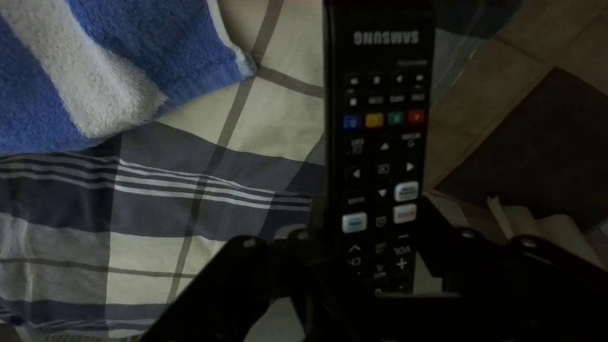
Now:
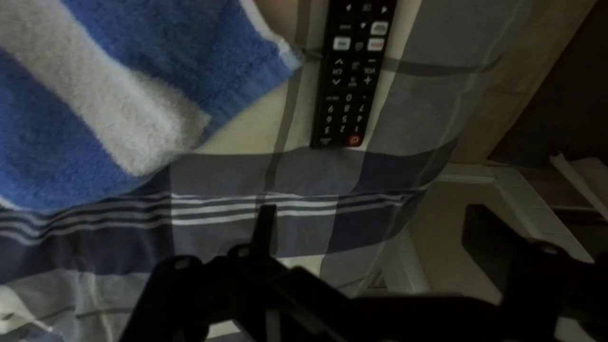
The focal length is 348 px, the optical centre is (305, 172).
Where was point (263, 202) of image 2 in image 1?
[205, 185]
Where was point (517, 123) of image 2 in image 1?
[462, 163]
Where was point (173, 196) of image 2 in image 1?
[120, 163]
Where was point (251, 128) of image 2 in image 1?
[203, 116]
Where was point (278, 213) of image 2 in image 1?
[217, 199]
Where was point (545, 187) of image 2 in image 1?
[476, 226]
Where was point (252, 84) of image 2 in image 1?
[209, 79]
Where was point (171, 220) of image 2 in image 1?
[114, 185]
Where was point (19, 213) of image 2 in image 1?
out of view
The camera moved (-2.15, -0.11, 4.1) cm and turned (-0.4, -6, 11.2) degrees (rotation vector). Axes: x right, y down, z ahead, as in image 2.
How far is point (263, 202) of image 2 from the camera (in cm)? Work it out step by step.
In image 1: (205, 185)
Lens distortion: small
With the camera's turn undone = (205, 185) rotated by (0.4, 6, -11.2) degrees = (247, 198)
Disparity in x = 247 - 263 = -16 px
Pixels from centre = 247 - 305 = -58 px
Depth = (focal length * move right - pixels from centre * move ahead) / disparity = (348 * (-2.15) - (-58) * 4.1) / (-16) = (-748.2 - (-237.8)) / (-16) = -510.4 / (-16) = 31.9 cm
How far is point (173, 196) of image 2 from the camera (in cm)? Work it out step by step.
In image 1: (120, 163)
Lens distortion: small
With the camera's turn undone = (120, 163) rotated by (0.4, 6, -11.2) degrees = (166, 192)
Disparity in x = 166 - 173 = -7 px, too small to triangulate
Estimated depth ≈ 29.1 cm
